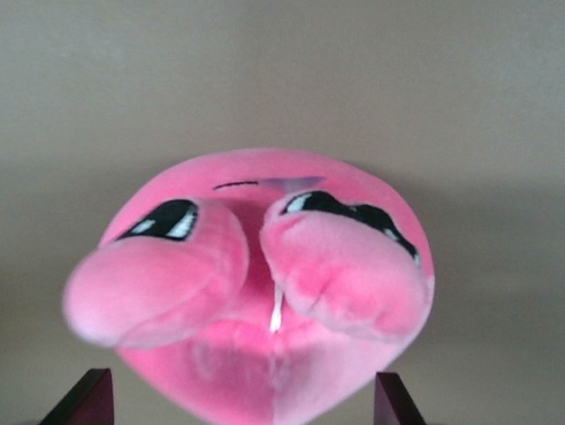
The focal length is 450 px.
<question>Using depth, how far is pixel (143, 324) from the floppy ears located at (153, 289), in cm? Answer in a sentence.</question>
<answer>The distance separating pixel (143, 324) and the floppy ears located at (153, 289) is roughly 0.9 centimeters.</answer>
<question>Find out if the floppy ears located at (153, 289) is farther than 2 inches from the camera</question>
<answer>Yes.</answer>
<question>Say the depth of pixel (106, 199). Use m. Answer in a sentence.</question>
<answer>Pixel (106, 199) is at a depth of 0.312 meters.</answer>
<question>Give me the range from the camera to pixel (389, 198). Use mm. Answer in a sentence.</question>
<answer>Measured from the camera, pixel (389, 198) is 281 millimeters away.</answer>
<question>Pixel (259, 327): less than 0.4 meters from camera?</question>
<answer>Yes.</answer>
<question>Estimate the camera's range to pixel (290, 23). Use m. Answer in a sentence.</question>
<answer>From the lens, pixel (290, 23) is about 0.282 meters away.</answer>
